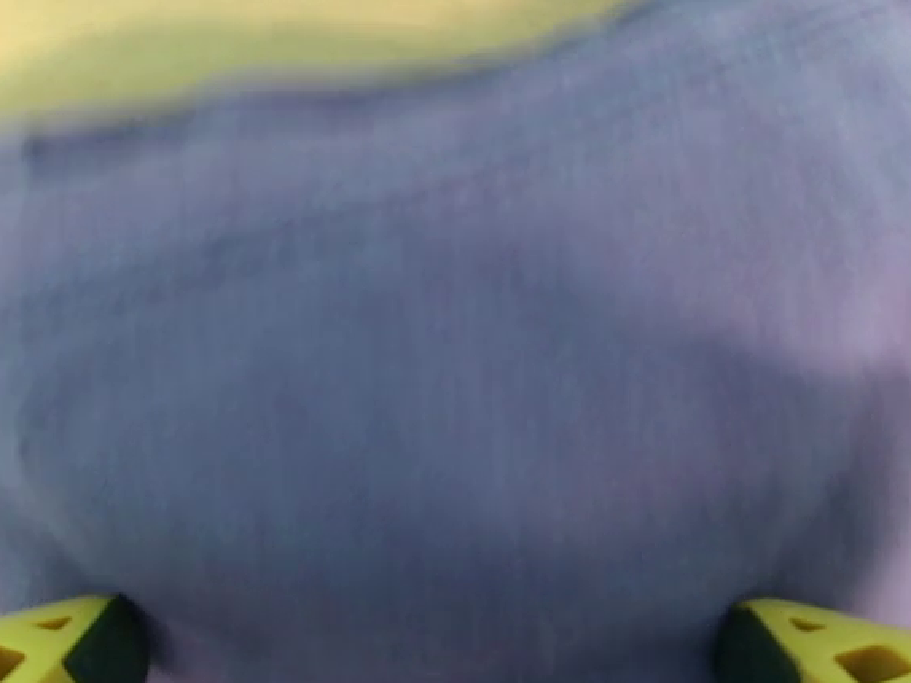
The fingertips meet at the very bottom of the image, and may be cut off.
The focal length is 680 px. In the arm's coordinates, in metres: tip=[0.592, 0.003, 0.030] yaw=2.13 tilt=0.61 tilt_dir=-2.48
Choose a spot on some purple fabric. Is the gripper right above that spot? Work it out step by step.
Purple fabric: at (660, 351)
Going straight down, the gripper lands at: (454, 651)
Gap right in the image ≈ 0.028 m
Gap up in the image ≈ 0.044 m
Image right, in the arm's axes = (cos(yaw), sin(yaw)) = (cos(2.13), sin(2.13)) = (-0.531, 0.848)
Image up, in the arm's axes = (-sin(yaw), cos(yaw)) = (-0.848, -0.531)
Move = gap right * image right + gap up * image up = 0.028 * (-0.531, 0.848) + 0.044 * (-0.848, -0.531) = (-0.052, 0.000) m
New position = tip + move = (0.592, 0.003) + (-0.052, 0.000) = (0.540, 0.003) m
Distance to move = sqrt((-0.052)^2 + 0.000^2) = 0.052 m
Lined up (within 0.02 m)? 0.052 >= 0.02, so no
